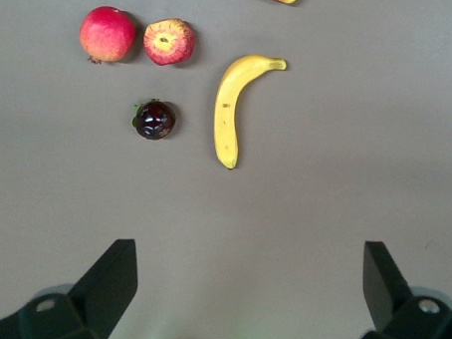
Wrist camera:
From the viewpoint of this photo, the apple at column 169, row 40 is 544 mm away.
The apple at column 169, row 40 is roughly 71 mm across.
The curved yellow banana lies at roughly 578 mm from the camera.
